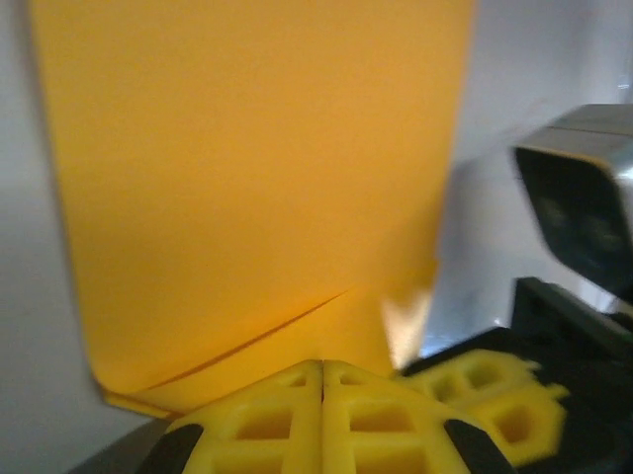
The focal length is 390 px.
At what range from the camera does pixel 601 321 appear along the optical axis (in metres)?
0.12

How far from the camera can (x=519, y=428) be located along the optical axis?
9.5 cm

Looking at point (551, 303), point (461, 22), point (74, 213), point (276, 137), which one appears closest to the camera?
point (74, 213)

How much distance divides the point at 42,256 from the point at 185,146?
26 mm

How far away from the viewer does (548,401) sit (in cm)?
9.6

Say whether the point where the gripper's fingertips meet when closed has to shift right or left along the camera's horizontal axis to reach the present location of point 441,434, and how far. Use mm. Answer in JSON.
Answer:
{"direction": "right", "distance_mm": 18}

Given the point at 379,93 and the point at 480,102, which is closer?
the point at 379,93

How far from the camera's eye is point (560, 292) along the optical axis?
0.14m

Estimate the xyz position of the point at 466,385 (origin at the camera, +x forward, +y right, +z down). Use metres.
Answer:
(0.113, 0.044, 0.044)

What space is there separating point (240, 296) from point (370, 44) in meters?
0.06

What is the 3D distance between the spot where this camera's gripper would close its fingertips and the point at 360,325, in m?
0.02

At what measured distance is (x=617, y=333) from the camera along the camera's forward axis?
117 mm

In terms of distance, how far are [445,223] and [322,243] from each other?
0.06m

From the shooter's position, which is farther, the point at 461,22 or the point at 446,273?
the point at 446,273

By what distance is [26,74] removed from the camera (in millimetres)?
47

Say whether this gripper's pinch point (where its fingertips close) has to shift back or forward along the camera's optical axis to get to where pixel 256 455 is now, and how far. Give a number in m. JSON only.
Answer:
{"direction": "back", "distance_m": 0.035}

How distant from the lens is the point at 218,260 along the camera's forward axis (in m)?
0.07

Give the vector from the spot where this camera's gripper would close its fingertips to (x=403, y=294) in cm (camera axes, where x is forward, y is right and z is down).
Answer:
(2.6, 2.5, -1.7)

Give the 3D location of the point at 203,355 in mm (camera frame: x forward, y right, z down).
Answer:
(75, -22, 23)

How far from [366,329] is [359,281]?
0.053 ft

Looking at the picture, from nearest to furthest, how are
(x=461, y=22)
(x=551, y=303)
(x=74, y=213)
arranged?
(x=74, y=213) → (x=461, y=22) → (x=551, y=303)

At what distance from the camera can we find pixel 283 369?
0.287 feet

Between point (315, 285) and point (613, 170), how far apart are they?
0.07m

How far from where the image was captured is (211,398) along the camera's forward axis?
75 mm

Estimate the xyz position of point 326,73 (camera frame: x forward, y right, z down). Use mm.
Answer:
(79, 2, -33)

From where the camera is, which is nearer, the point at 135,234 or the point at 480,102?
the point at 135,234

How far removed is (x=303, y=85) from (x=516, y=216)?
0.448ft
